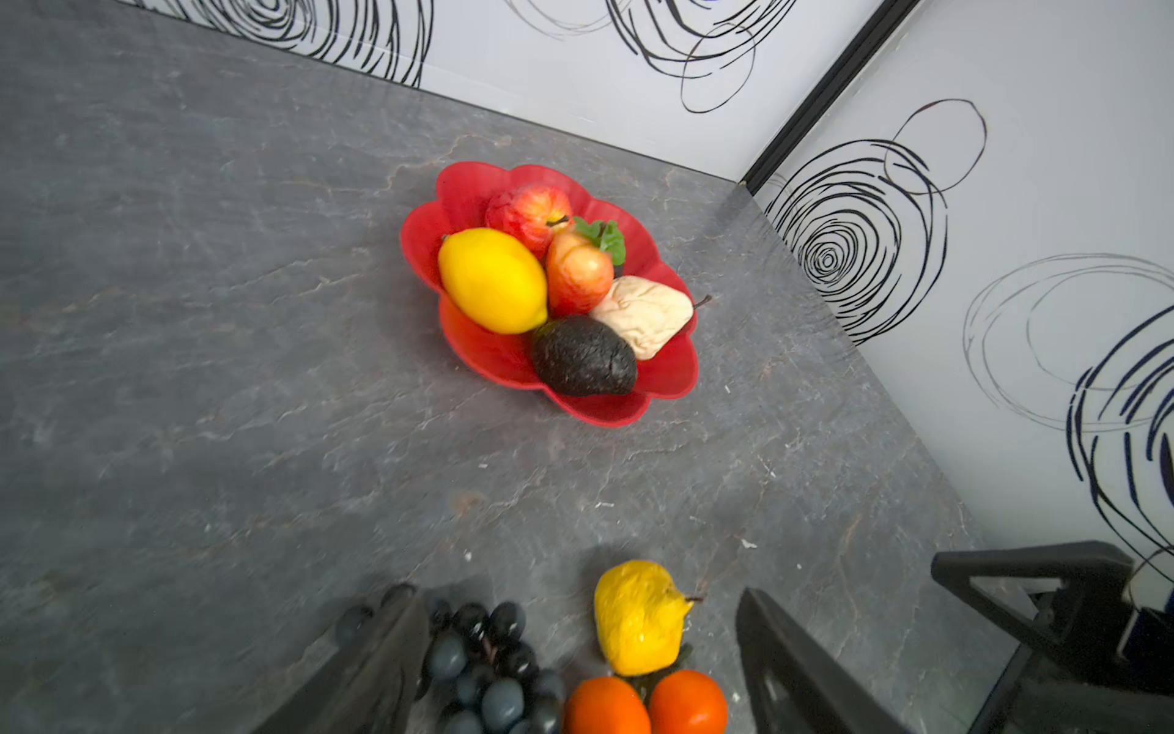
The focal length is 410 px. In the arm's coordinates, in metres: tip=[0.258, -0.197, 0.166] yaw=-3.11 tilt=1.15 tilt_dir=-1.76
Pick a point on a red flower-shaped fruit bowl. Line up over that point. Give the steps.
Red flower-shaped fruit bowl: pixel (471, 181)
Spot straight below the gripper: (456, 654)
Offset right in the image ≈ -0.044 m (measured parallel to the ground, though from here the point appears right of the landing spot)
Offset up in the image ≈ 0.314 m
Image right, in the arm's axes = (cos(yaw), sin(yaw)) = (cos(-3.11), sin(-3.11)) = (-1.000, -0.032)
Image up, in the arm's axes = (-sin(yaw), cos(yaw)) = (0.032, -1.000)
Move = offset right × image right + offset up × image up = -0.044 × (-1.000, -0.032) + 0.314 × (0.032, -1.000) = (0.054, -0.313) m
New position = tip + move = (0.258, -0.197) + (0.054, -0.313) = (0.312, -0.510) m
Distance to move = √(0.054² + (-0.313)²) = 0.318 m
Lined up before the move (within 0.02 m)? 0.318 ≥ 0.02, so no
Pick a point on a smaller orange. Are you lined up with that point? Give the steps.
Smaller orange: pixel (686, 707)
Spot straight below the gripper: (456, 654)
Offset right in the image ≈ 0.126 m
Offset up in the image ≈ -0.019 m
Image right, in the arm's axes = (cos(yaw), sin(yaw)) = (cos(-3.11), sin(-3.11)) = (-1.000, -0.032)
Image up, in the arm's axes = (-sin(yaw), cos(yaw)) = (0.032, -1.000)
Move = offset right × image right + offset up × image up = 0.126 × (-1.000, -0.032) + (-0.019) × (0.032, -1.000) = (-0.127, 0.015) m
New position = tip + move = (0.258, -0.197) + (-0.127, 0.015) = (0.131, -0.182) m
Distance to move = √((-0.127)² + 0.015²) = 0.128 m
Lined up (within 0.02 m)? 0.128 ≥ 0.02, so no
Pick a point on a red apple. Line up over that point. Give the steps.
Red apple: pixel (527, 212)
Spot straight below the gripper: (456, 654)
Offset right in the image ≈ 0.000 m
Offset up in the image ≈ 0.265 m
Image right, in the arm's axes = (cos(yaw), sin(yaw)) = (cos(-3.11), sin(-3.11)) = (-1.000, -0.032)
Image up, in the arm's axes = (-sin(yaw), cos(yaw)) = (0.032, -1.000)
Move = offset right × image right + offset up × image up = 0.000 × (-1.000, -0.032) + 0.265 × (0.032, -1.000) = (0.008, -0.265) m
New position = tip + move = (0.258, -0.197) + (0.008, -0.265) = (0.266, -0.462) m
Distance to move = √(0.008² + (-0.265)²) = 0.265 m
Lined up before the move (within 0.02 m)? 0.265 ≥ 0.02, so no
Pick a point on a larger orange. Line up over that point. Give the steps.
Larger orange: pixel (605, 709)
Spot straight below the gripper: (456, 654)
Offset right in the image ≈ 0.078 m
Offset up in the image ≈ -0.019 m
Image right, in the arm's axes = (cos(yaw), sin(yaw)) = (cos(-3.11), sin(-3.11)) = (-1.000, -0.032)
Image up, in the arm's axes = (-sin(yaw), cos(yaw)) = (0.032, -1.000)
Move = offset right × image right + offset up × image up = 0.078 × (-1.000, -0.032) + (-0.019) × (0.032, -1.000) = (-0.079, 0.017) m
New position = tip + move = (0.258, -0.197) + (-0.079, 0.017) = (0.179, -0.180) m
Distance to move = √((-0.079)² + 0.017²) = 0.081 m
Lined up before the move (within 0.02 m)? 0.081 ≥ 0.02, so no
